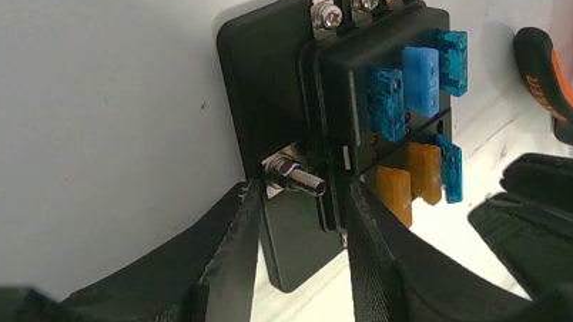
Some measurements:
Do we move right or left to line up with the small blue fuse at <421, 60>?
Confirmed: right.
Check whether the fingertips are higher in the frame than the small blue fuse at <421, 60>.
No.
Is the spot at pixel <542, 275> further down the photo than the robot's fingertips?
Yes.
